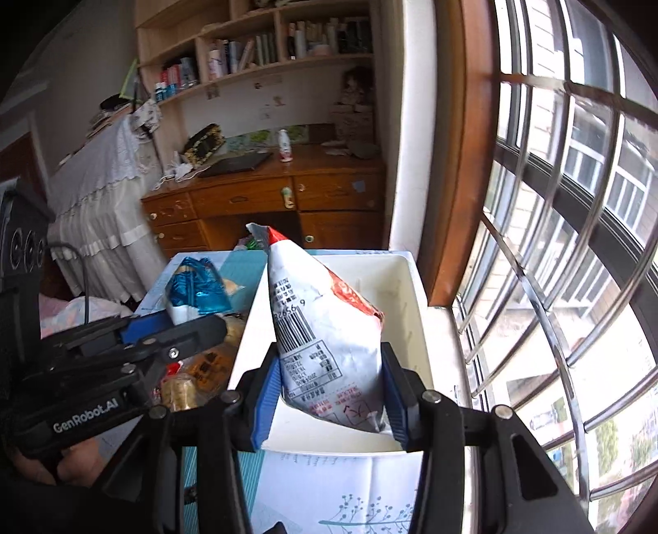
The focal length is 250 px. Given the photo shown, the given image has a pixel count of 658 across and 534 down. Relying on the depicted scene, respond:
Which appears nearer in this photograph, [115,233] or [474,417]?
[474,417]

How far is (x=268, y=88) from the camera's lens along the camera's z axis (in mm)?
1025

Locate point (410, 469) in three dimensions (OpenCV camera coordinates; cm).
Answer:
(10.5, 24.2, 24.8)

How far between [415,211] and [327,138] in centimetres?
79.8

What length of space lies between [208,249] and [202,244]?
0.042 metres

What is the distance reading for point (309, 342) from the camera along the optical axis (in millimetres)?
96

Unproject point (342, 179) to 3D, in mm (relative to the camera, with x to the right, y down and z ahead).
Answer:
(47, -378, 862)

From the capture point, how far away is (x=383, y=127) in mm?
812

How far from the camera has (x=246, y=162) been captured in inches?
38.46

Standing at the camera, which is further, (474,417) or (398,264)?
(398,264)

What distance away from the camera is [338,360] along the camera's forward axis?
0.095 metres

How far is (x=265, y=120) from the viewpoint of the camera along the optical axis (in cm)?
116.5

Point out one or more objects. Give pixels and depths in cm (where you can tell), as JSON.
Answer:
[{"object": "blue packet", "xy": [198, 288]}, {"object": "barred window", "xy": [555, 247]}, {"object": "white bin", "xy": [415, 329], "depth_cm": 33.8}]

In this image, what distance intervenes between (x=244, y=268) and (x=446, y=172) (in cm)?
58.5

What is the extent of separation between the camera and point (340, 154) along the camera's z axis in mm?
962

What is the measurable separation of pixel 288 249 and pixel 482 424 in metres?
0.102

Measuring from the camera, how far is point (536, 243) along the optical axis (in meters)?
0.354

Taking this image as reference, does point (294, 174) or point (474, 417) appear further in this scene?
point (294, 174)
